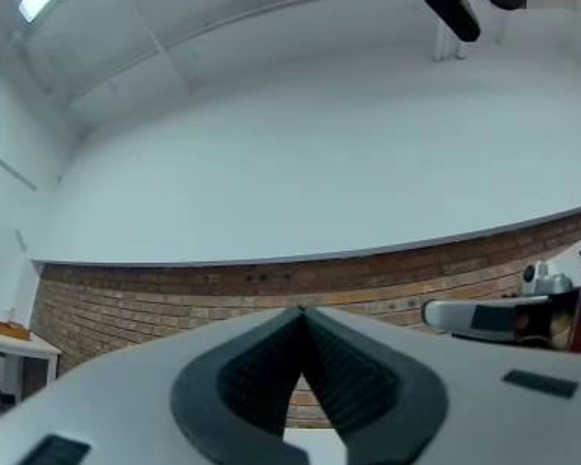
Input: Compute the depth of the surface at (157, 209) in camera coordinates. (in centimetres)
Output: about 129.8 centimetres
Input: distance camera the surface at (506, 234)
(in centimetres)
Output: about 85.8 centimetres
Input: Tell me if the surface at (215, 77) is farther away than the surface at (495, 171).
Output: yes
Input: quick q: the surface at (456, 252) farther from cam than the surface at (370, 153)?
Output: no
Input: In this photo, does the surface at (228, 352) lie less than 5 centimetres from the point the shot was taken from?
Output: no
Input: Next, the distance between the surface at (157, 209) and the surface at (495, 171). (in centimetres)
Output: about 188.0 centimetres
